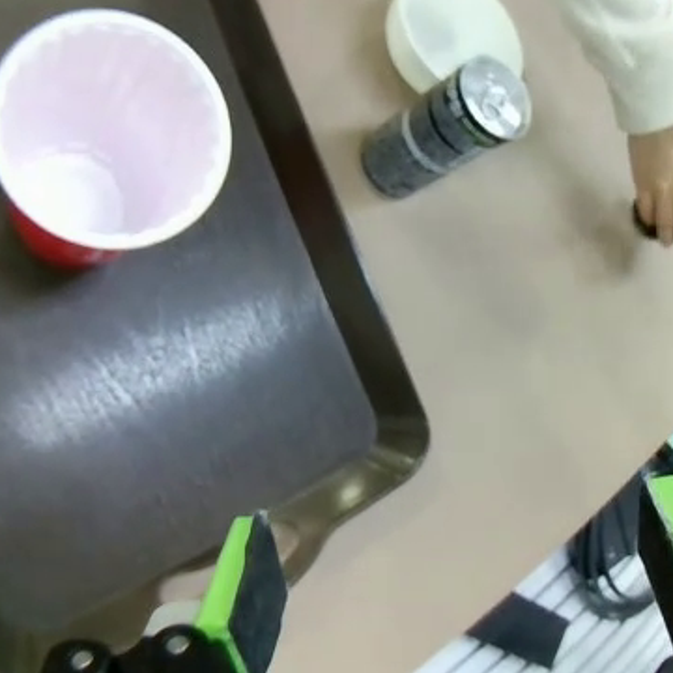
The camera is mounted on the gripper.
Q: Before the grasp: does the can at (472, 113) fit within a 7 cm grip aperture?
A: yes
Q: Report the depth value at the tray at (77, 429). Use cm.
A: roughly 30 cm
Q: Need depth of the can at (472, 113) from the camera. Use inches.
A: roughly 14 in
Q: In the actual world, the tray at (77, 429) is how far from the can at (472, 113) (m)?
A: roughly 0.26 m
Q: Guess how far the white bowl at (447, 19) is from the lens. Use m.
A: roughly 0.46 m
